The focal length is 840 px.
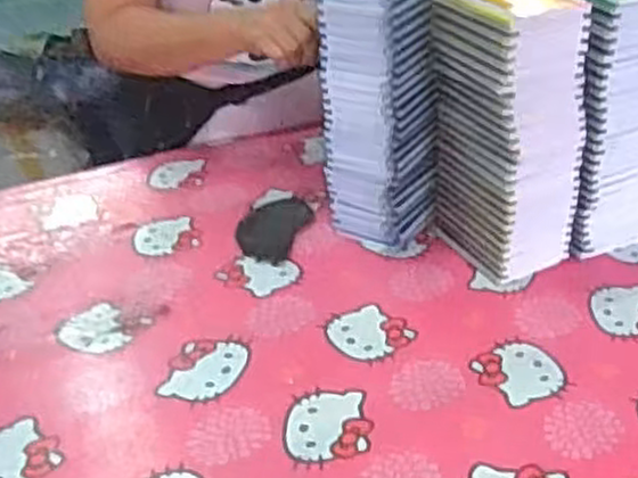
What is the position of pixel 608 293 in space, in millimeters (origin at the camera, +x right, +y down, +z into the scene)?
(300, 56, 824)

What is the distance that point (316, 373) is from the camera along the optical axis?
0.776 metres

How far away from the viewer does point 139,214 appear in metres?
1.054

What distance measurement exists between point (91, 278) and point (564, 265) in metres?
0.505

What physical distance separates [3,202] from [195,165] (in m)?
0.233

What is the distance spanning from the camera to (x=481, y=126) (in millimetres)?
814

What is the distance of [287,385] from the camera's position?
768mm

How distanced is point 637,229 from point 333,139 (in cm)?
35.1

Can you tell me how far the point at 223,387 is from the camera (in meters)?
0.779

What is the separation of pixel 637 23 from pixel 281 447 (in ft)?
1.629

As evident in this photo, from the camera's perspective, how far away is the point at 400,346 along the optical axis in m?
0.796

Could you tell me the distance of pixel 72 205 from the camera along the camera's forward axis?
3.574ft

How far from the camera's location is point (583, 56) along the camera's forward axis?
754 mm

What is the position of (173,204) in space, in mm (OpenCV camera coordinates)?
(-167, -41, 1071)

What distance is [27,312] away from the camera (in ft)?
2.981

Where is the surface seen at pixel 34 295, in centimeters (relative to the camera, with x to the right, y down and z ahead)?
(-28.3, 6.0, 93.3)
